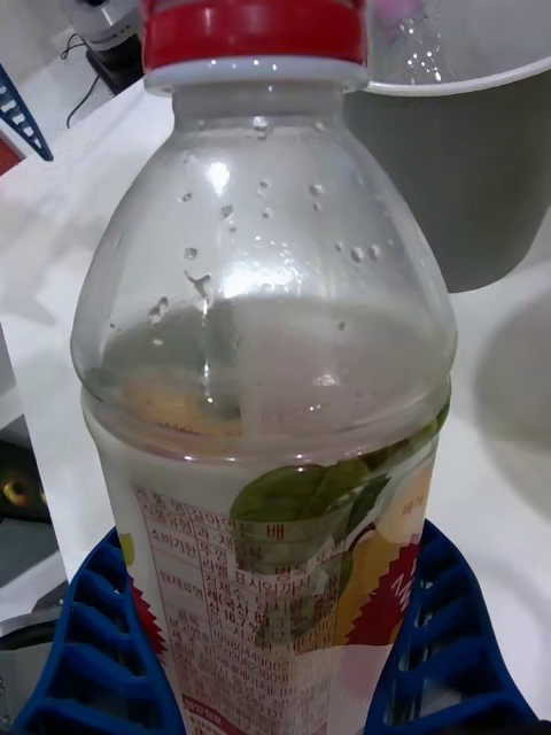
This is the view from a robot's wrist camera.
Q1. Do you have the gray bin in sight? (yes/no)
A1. yes

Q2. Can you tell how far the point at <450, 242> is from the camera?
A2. 362 mm

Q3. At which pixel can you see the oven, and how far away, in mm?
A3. no oven in this image

